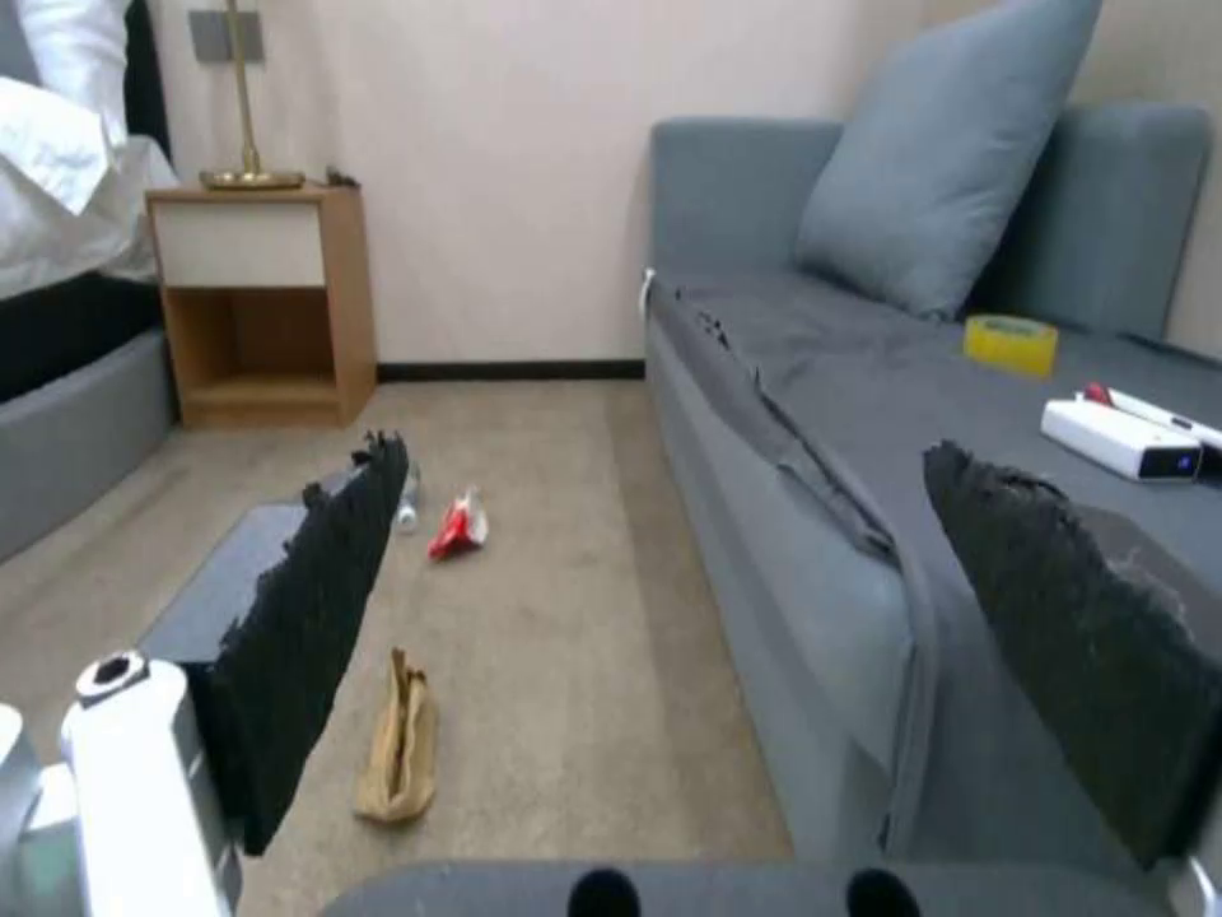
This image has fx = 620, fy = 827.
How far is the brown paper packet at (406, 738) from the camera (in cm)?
73.8
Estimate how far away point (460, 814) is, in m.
0.69
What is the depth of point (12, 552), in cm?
107.2
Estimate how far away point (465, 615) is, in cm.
98.3
